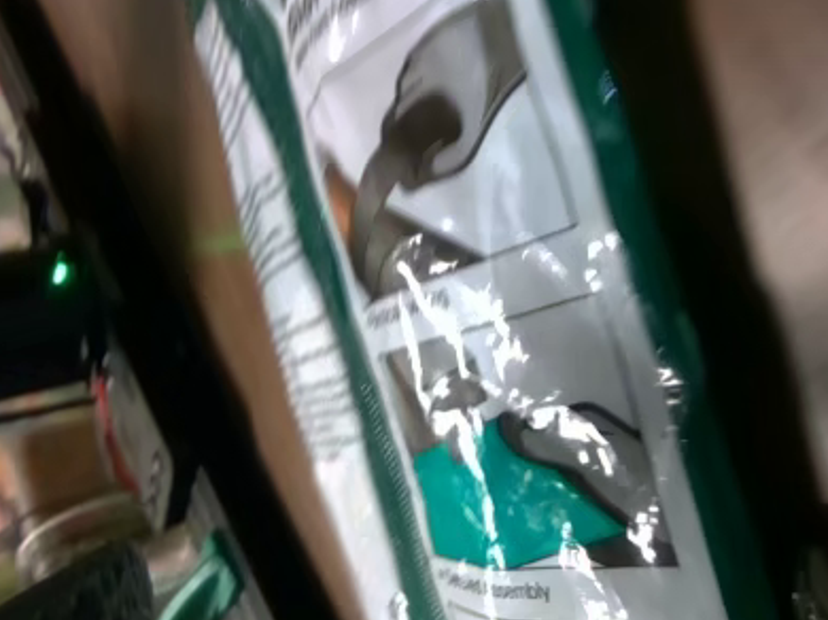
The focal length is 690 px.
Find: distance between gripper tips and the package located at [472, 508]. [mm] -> It's 25 millimeters.
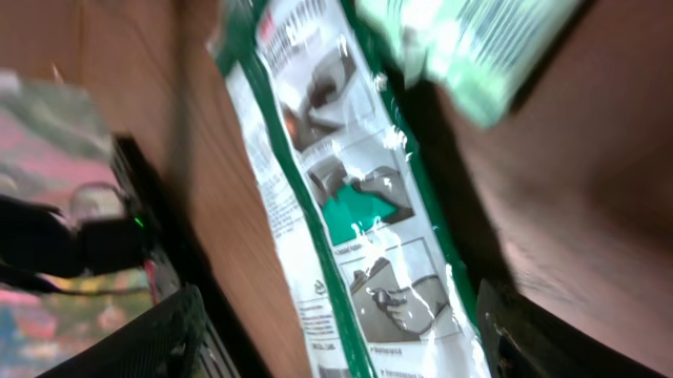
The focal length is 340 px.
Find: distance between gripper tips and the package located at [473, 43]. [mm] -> It's 98 millimeters.
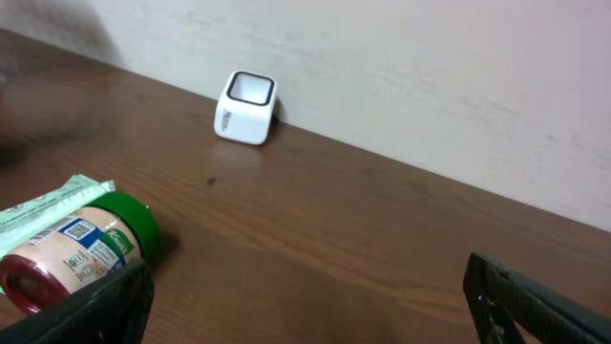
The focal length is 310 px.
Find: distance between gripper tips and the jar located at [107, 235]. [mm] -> It's 184 millimeters.
